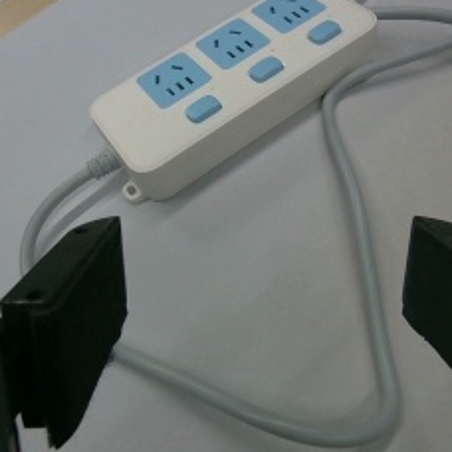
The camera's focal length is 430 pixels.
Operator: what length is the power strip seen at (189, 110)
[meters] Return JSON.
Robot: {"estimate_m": 0.168}
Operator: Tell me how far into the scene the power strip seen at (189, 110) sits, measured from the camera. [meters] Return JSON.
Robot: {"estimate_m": 0.230}
